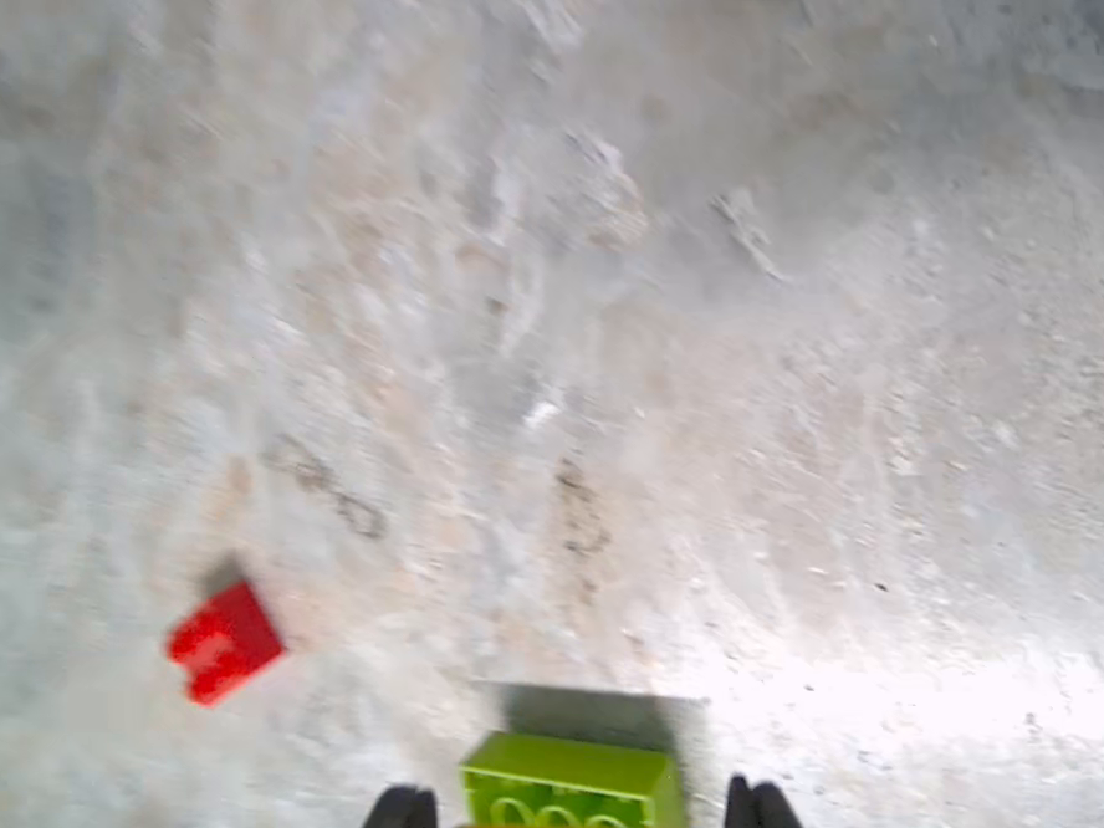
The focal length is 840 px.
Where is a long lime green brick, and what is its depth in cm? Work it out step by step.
Location: (532, 780)
Opposite edges: (463, 778), (678, 786)
Size in the image = √((678 - 463)² + (786 - 778)²) = 215 px
Real size ≈ 6.3 cm
Distance from the camera = focal length × real size / size in the image = 840 × 6.3 / 215 = 24.6 cm
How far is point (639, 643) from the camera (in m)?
0.239
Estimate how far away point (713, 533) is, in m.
0.224
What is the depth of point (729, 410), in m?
0.215
